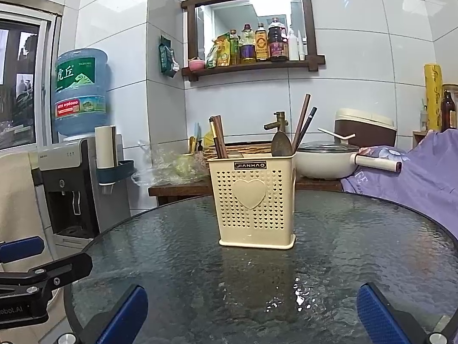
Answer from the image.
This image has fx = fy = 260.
- What distance is there between the cream utensil holder at (254,187) and the purple floral cloth at (453,168)? Answer in a sentence.
- That's roughly 82.0 centimeters.
- Give me the width of the cream utensil holder, please. Tell me briefly.
- Around 13.4 centimeters across.
- From the camera's point of view, is the cream utensil holder or the purple floral cloth farther away? Answer in a sentence.
- It's the purple floral cloth.
